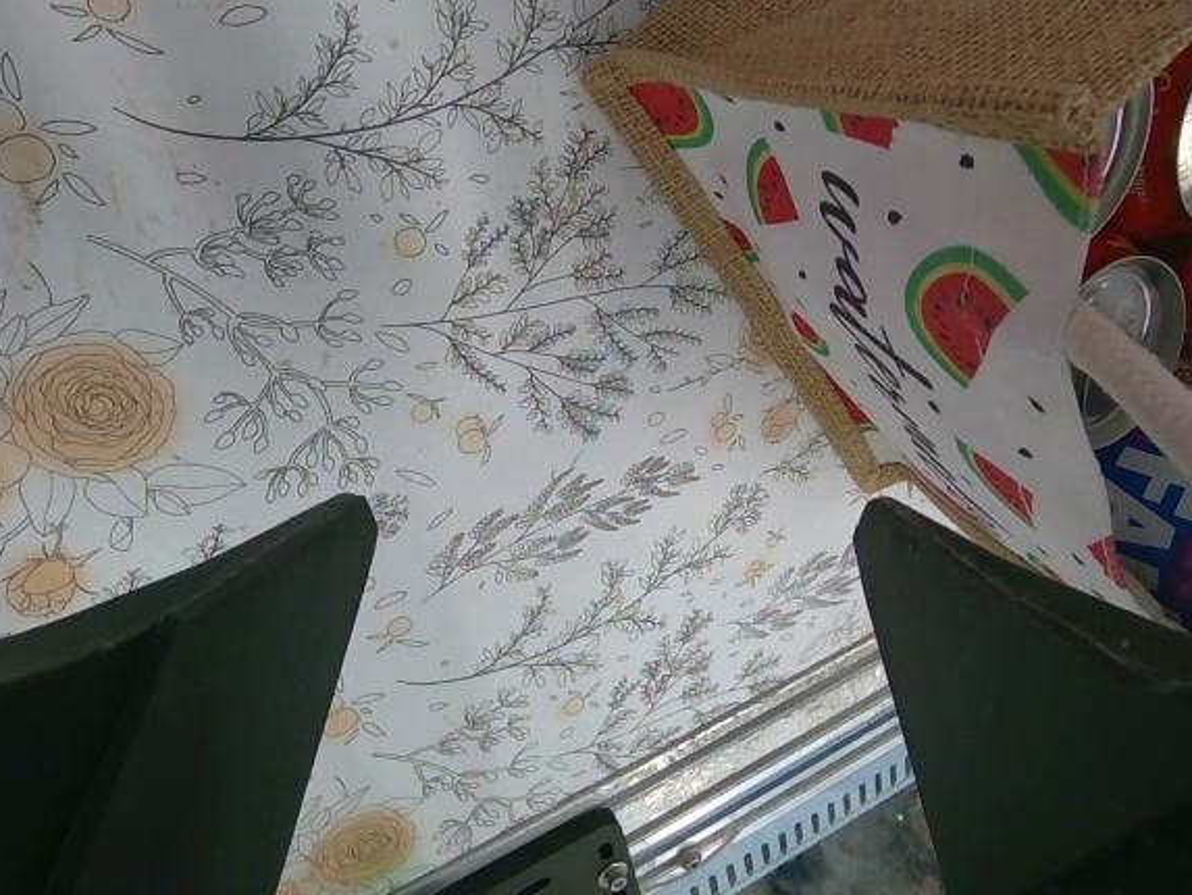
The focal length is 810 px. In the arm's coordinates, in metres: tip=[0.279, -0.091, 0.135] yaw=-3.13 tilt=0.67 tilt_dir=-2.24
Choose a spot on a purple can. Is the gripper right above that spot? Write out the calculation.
Purple can: at (1178, 546)
Where the gripper would land: (436, 336)
Error right in the picture ≈ 0.162 m
Error up in the picture ≈ -0.041 m
Picture right, in the arm's axes = (cos(yaw), sin(yaw)) = (cos(-3.13), sin(-3.13)) = (-1.000, -0.012)
Picture up, in the arm's axes = (-sin(yaw), cos(yaw)) = (0.012, -1.000)
Move = error right * picture right + error up * picture up = 0.162 * (-1.000, -0.012) + (-0.041) * (0.012, -1.000) = (-0.162, 0.039) m
New position = tip + move = (0.279, -0.091) + (-0.162, 0.039) = (0.117, -0.052) m
Distance to move = sqrt((-0.162)^2 + 0.039^2) = 0.167 m
Lined up (within 0.02 m)? 0.167 >= 0.02, so no
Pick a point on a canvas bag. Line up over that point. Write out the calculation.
Canvas bag: at (845, 78)
Where the gripper would land: (436, 336)
Error right in the picture ≈ 0.069 m
Error up in the picture ≈ 0.075 m
Picture right, in the arm's axes = (cos(yaw), sin(yaw)) = (cos(-3.13), sin(-3.13)) = (-1.000, -0.012)
Picture up, in the arm's axes = (-sin(yaw), cos(yaw)) = (0.012, -1.000)
Move = error right * picture right + error up * picture up = 0.069 * (-1.000, -0.012) + 0.075 * (0.012, -1.000) = (-0.068, -0.076) m
New position = tip + move = (0.279, -0.091) + (-0.068, -0.076) = (0.211, -0.167) m
Distance to move = sqrt((-0.068)^2 + (-0.076)^2) = 0.102 m
Lined up to begin with (within 0.02 m)? 0.102 >= 0.02, so no
